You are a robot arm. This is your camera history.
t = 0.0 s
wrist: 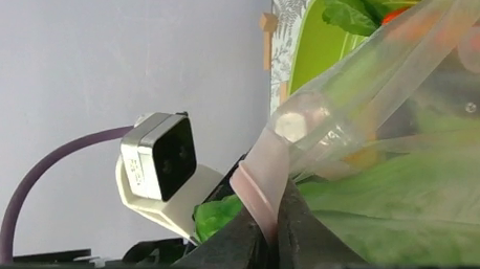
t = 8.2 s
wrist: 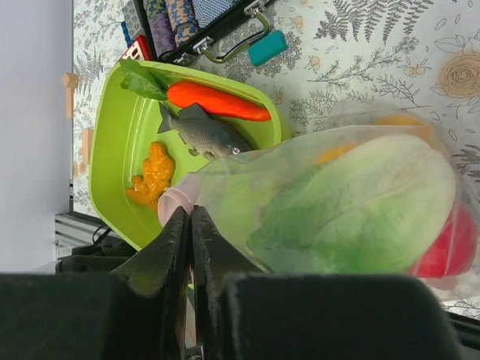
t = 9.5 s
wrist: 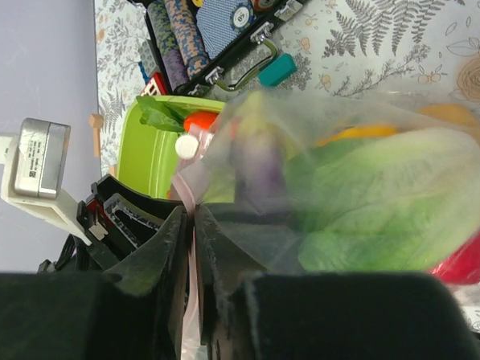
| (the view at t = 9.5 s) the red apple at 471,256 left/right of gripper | right |
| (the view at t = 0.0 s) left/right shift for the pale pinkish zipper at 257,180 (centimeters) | 0.5 to the left |
